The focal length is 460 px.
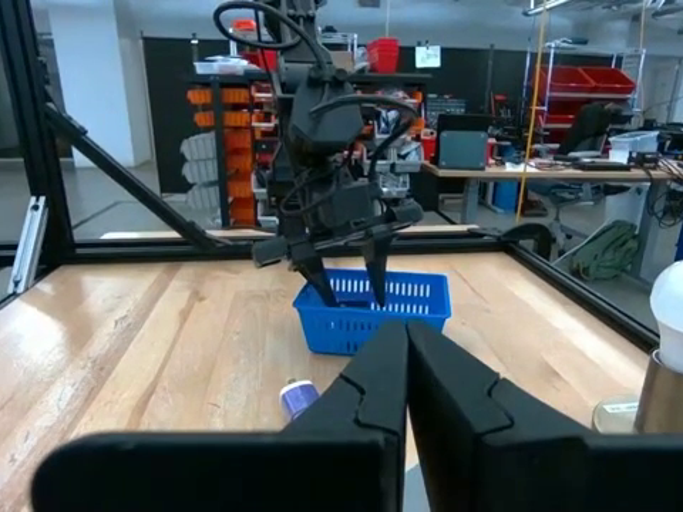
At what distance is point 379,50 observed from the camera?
2.13m

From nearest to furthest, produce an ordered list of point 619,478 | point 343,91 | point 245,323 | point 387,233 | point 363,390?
point 619,478, point 363,390, point 343,91, point 387,233, point 245,323

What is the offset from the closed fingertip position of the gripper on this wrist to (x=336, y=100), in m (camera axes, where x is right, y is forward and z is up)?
(-0.018, 0.273, 0.148)

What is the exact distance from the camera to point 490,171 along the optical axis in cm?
217.7

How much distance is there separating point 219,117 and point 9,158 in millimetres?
3406

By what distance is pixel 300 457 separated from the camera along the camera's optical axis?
35 millimetres

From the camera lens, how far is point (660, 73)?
13.611 ft

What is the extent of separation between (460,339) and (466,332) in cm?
1.8

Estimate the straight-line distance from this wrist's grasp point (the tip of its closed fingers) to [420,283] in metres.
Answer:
0.42

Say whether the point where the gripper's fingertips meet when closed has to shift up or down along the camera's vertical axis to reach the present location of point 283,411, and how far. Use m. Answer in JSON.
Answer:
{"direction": "down", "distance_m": 0.108}

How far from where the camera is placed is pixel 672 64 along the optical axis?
413.5 centimetres

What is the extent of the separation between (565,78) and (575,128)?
602 mm

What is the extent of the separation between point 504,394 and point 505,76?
4506 mm

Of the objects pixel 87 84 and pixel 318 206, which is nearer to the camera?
pixel 318 206

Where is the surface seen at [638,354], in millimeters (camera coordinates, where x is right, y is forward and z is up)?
(303, 456, -101)

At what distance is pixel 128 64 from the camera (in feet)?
14.39

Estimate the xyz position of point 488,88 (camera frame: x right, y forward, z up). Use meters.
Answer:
(1.297, 4.003, 1.469)

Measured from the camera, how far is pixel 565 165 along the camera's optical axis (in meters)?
2.41

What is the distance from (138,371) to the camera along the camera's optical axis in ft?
1.42

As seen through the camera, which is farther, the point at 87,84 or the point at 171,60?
the point at 87,84

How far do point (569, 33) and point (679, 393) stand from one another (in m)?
4.83

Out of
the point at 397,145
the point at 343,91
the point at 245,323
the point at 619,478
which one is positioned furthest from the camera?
the point at 397,145

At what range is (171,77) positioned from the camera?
11.398ft

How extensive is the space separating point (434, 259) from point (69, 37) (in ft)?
15.89

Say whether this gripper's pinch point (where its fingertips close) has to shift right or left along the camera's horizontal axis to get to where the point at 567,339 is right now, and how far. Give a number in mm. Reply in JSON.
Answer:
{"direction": "right", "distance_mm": 229}

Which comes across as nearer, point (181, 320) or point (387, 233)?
point (387, 233)

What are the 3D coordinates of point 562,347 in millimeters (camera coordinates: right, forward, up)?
(231, 470, -96)
